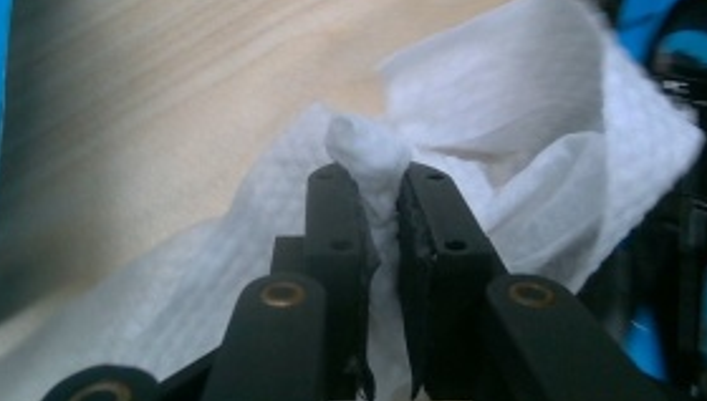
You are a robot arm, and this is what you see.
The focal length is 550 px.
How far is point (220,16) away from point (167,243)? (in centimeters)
5.6

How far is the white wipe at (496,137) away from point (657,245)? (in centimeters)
3.2

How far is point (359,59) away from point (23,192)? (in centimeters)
7.9

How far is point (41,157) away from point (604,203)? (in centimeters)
10.8

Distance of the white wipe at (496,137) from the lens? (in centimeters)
10.2

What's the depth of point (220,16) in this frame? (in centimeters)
12.5

